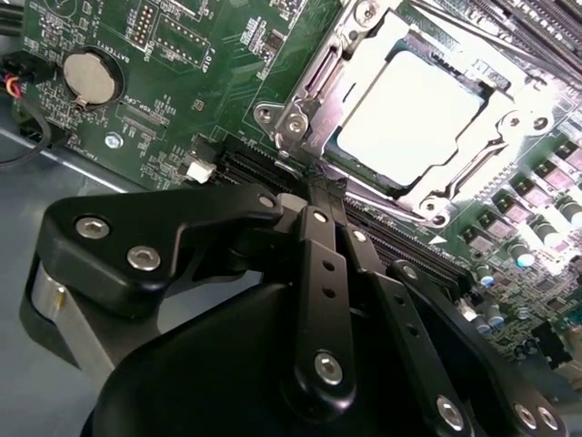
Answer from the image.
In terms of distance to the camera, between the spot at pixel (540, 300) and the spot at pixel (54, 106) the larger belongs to the spot at pixel (540, 300).
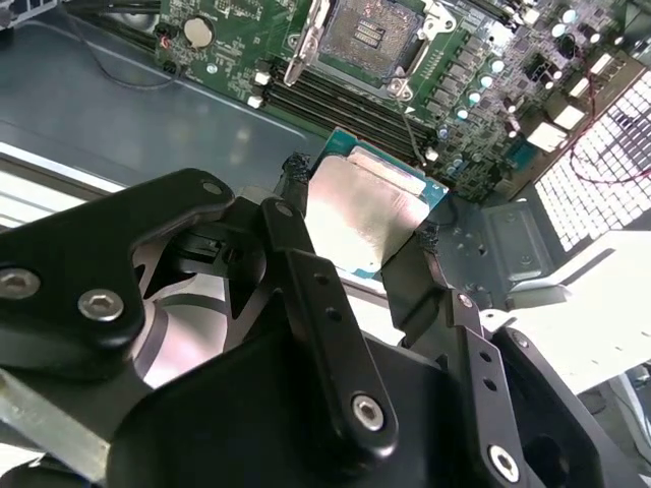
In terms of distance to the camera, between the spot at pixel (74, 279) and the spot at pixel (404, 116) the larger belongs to the spot at pixel (404, 116).
